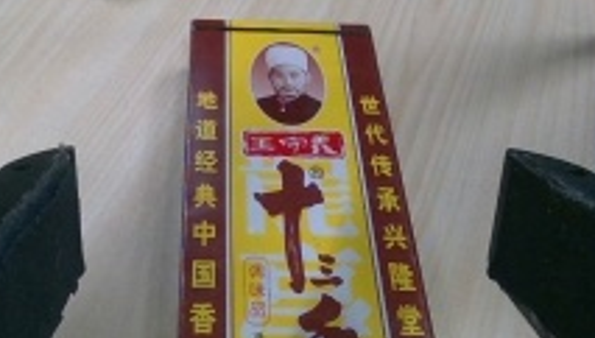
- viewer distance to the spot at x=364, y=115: 0.176 m
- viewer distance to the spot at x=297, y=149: 0.166 m
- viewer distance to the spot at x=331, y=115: 0.175 m
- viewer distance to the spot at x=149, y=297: 0.162 m
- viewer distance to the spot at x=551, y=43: 0.244 m
